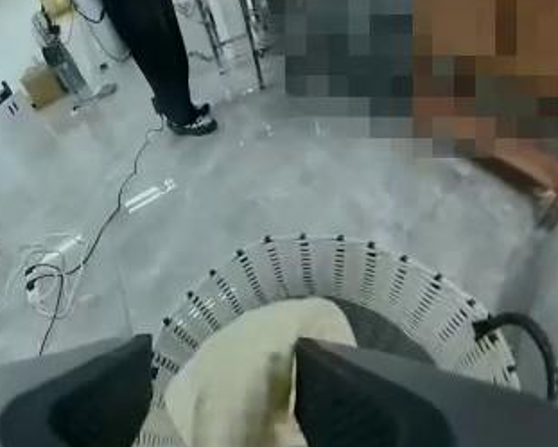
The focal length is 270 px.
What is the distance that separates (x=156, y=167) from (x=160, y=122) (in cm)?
59.1

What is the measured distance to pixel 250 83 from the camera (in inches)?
73.61

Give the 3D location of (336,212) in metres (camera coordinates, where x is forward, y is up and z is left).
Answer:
(0.950, 0.036, -0.200)

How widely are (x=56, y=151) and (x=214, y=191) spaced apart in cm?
188.8

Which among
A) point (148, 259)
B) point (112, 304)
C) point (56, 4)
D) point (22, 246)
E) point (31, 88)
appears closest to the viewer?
point (112, 304)

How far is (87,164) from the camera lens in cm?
152.7

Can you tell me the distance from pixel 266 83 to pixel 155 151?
948 millimetres

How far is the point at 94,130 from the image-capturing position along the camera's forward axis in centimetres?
195.2

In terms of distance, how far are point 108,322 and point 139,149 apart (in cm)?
113.9

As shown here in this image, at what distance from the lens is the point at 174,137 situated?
151.0 cm

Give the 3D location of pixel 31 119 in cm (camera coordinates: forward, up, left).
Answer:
(205.9, 113.6, 266.0)

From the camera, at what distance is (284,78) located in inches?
71.59

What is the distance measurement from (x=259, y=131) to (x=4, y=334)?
153.5 centimetres

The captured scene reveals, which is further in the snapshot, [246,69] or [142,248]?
[246,69]

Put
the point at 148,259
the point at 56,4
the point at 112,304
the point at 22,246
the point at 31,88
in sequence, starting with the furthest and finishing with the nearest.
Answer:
the point at 31,88
the point at 56,4
the point at 22,246
the point at 148,259
the point at 112,304

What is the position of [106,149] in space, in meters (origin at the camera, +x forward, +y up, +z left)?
(1.608, 0.518, 1.197)

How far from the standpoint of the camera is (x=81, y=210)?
118.7 centimetres

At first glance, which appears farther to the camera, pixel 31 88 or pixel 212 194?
pixel 31 88

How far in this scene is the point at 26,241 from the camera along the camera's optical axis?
1.088 m

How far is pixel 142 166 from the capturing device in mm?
1362

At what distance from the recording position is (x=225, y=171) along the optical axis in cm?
119.6

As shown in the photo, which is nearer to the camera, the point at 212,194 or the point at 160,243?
the point at 160,243

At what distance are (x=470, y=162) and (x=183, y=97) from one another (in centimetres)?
139.1
